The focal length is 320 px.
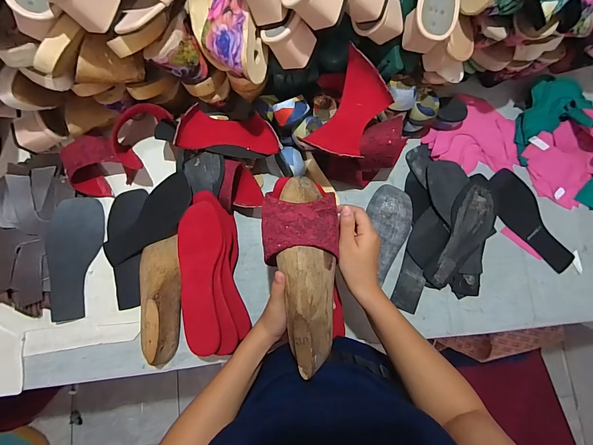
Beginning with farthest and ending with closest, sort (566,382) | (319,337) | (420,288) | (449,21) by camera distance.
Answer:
1. (566,382)
2. (420,288)
3. (449,21)
4. (319,337)

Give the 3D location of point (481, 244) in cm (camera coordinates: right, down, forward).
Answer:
(33.3, 3.9, 57.8)

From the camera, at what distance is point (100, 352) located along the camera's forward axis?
55.0cm

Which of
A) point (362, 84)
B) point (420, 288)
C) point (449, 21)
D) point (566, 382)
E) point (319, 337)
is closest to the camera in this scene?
point (319, 337)

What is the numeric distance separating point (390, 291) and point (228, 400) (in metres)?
0.33

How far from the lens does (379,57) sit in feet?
1.69

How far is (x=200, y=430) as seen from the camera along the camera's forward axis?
1.223ft

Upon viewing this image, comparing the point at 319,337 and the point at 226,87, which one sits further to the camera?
the point at 226,87

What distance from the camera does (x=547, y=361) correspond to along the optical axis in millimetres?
1309

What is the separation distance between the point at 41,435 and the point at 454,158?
1702mm

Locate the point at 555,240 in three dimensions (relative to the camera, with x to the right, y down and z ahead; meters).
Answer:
(0.472, 0.033, 0.587)

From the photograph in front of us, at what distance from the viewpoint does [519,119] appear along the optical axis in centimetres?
61.6

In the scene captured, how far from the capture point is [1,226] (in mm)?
515

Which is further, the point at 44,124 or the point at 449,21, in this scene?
the point at 44,124

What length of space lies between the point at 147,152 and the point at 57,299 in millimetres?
296

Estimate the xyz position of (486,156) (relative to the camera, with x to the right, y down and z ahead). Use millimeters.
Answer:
(363, -126, 614)

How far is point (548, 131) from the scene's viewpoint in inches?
23.63

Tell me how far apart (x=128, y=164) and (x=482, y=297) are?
0.66m

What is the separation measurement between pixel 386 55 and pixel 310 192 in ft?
0.93

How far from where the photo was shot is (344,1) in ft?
1.29

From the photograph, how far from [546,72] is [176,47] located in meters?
0.69

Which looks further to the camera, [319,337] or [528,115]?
[528,115]

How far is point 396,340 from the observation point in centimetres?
39.9
